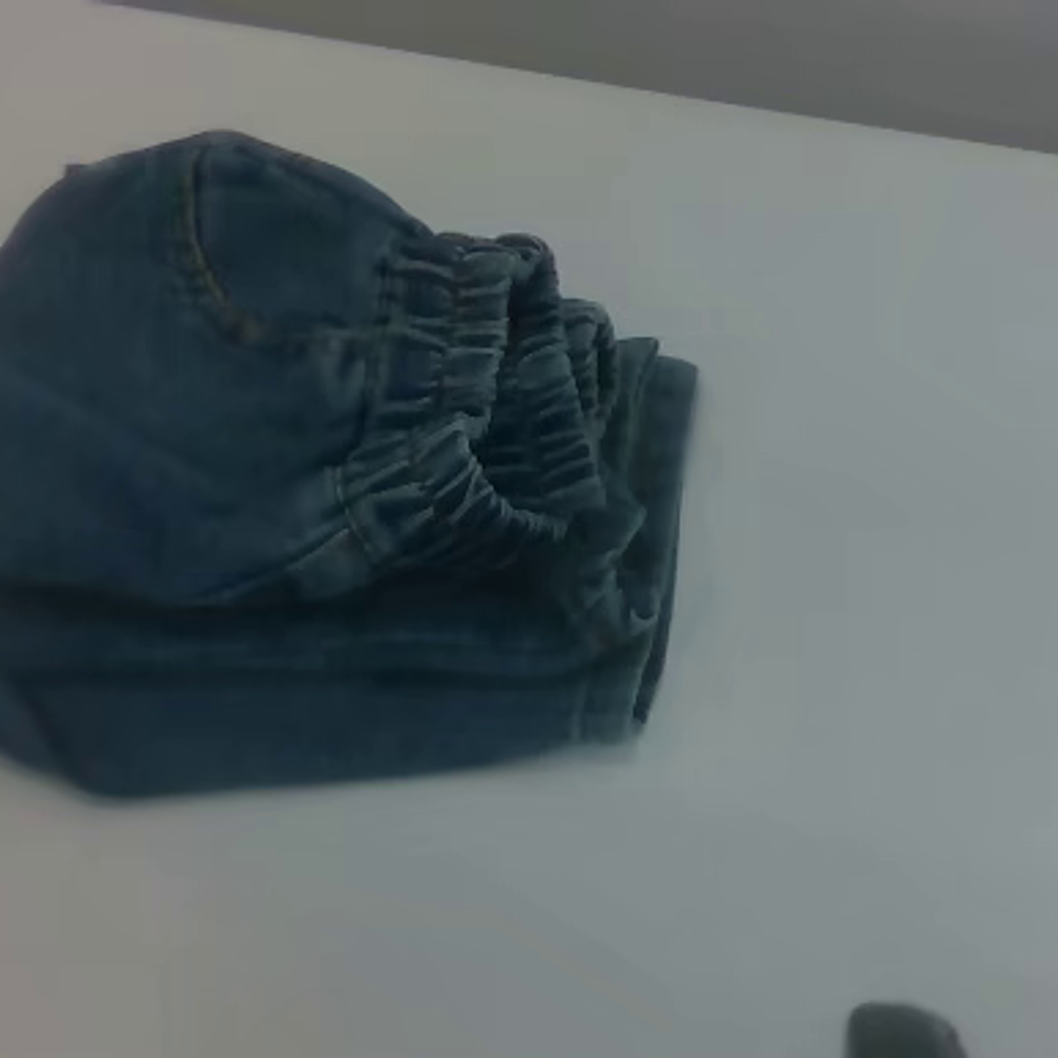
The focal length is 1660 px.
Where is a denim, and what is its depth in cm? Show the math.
Location: (278, 486)
Edges: (187, 789), (395, 206)
Size in the image = √((395 − 187)² + (789 − 206)²) = 619 px
Physical size ≈ 20.6 cm
Distance from the camera = focal length × physical size / size in the image = 1660 × 20.6 / 619 = 55.2 cm
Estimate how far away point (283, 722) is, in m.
0.536
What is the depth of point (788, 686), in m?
0.561
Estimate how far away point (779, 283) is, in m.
0.686
